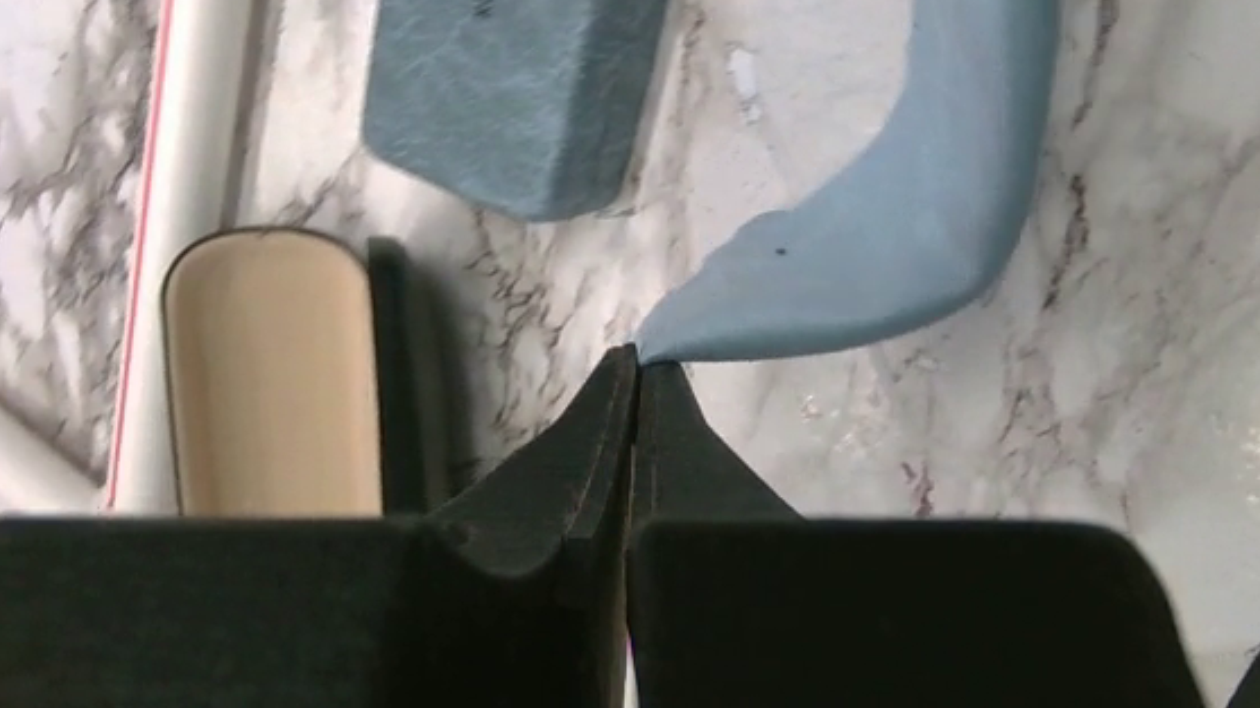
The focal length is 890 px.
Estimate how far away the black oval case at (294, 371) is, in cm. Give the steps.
Real size ≈ 8.5 cm
Edge pixels: (167, 376), (454, 366)
Size in pixels = sqrt((454 - 167)^2 + (376 - 366)^2) = 287 px
Distance from the camera = focal length * real size / size in pixels = 890 * 8.5 / 287 = 26.4 cm
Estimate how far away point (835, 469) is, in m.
0.23
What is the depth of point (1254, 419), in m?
0.18
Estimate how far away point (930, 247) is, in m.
0.13
